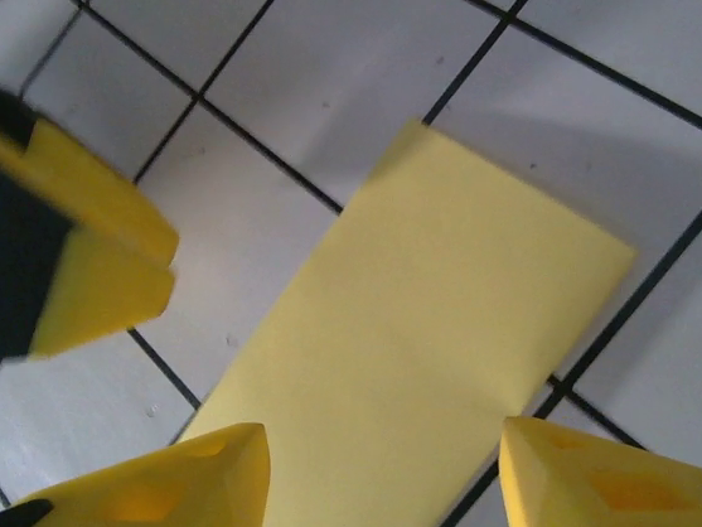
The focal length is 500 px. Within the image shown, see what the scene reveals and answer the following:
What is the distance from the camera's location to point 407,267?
0.619 feet

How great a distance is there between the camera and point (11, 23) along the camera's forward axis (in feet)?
0.941

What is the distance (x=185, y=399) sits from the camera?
0.212 m

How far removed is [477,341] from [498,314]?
0.012m

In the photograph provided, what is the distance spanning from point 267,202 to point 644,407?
0.160 metres

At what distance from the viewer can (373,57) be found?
0.682ft

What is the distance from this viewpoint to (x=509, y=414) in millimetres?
169

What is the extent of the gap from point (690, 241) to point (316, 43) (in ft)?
0.544

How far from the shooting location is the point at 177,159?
0.233m

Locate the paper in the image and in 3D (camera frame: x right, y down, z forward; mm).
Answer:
(408,358), at (22, 35, 183)

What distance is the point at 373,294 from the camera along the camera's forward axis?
0.629 ft

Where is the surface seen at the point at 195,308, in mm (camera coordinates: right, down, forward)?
(-67, 19, 217)

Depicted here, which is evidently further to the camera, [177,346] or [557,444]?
[177,346]

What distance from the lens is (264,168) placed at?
8.53 inches

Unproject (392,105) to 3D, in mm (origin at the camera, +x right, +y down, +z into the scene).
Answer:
(17, -64, 201)

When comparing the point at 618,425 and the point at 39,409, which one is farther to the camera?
the point at 39,409

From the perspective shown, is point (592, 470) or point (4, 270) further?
point (4, 270)

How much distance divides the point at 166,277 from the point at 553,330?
0.414ft
